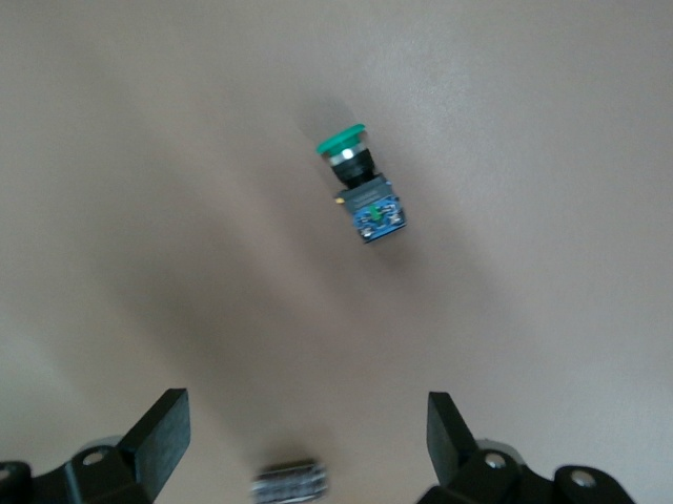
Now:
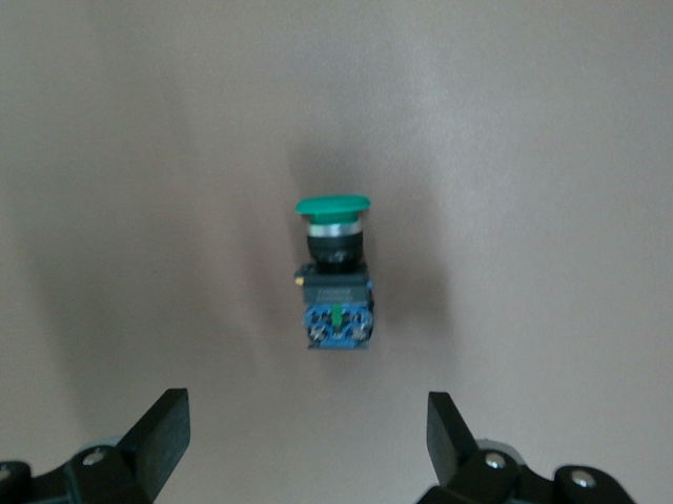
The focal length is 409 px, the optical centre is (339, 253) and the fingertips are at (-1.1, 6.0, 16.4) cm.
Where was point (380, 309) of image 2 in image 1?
[403, 200]
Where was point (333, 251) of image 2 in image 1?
[353, 168]
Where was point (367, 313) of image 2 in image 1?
[395, 202]
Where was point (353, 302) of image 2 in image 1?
[382, 198]
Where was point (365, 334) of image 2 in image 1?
[400, 217]
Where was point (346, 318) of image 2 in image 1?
[382, 211]
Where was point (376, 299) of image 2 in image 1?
[399, 194]
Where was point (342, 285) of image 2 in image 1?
[368, 189]
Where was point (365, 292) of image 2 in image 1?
[387, 187]
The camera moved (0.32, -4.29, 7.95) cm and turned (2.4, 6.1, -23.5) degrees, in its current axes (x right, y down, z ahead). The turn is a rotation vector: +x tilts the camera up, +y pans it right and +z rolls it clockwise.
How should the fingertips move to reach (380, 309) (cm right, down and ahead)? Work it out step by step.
Match in image 1: (403, 200)
Lens distortion: small
With the camera's turn undone = (403, 200) rotated by (-2.4, -6.1, 23.5) degrees = (372, 238)
Parallax in y = 238 − 309 = -71 px
Pixels from centre = 238 − 253 = -15 px
Depth = (focal length × move down − pixels from centre × move ahead) ÷ parallax = (409 × (-4.29) − (-15) × 7.95) ÷ (-71) = (-1754.61 − (-119.25)) ÷ (-71) = -1635.36 ÷ (-71) = 23.0 cm
Right of the camera = (x − centre x) × depth ÷ focal length = (380 − 339) × 23.0 ÷ 409 = 2.3 cm
Down from the camera = (y − centre y) × depth ÷ focal length = (309 − 253) × 23.0 ÷ 409 = 3.1 cm
Offset = (right, down, depth) − fingertips = (2.3, 3.1, 23.0) − (-1.1, 6.0, 16.4) = (3.4, -2.9, 6.6) cm
Between the fingers? no
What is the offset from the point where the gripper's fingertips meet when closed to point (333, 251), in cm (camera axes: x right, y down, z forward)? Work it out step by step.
Match in image 1: (353, 168)
Lens distortion: small
With the camera's turn undone = (353, 168) rotated by (-2.4, -6.1, 23.5) degrees = (340, 189)
Parallax in y = 189 − 251 = -62 px
Pixels from centre = 189 − 253 = -64 px
Depth = (focal length × move down − pixels from centre × move ahead) ÷ parallax = (409 × (-4.29) − (-64) × 7.95) ÷ (-62) = (-1754.61 − (-508.8)) ÷ (-62) = -1245.81 ÷ (-62) = 20.1 cm
Right of the camera = (x − centre x) × depth ÷ focal length = (333 − 339) × 20.1 ÷ 409 = -0.3 cm
Down from the camera = (y − centre y) × depth ÷ focal length = (251 − 253) × 20.1 ÷ 409 = -0.1 cm
Offset = (right, down, depth) − fingertips = (-0.3, -0.1, 20.1) − (-1.1, 6.0, 16.4) = (0.8, -6.1, 3.7) cm
Between the fingers? no
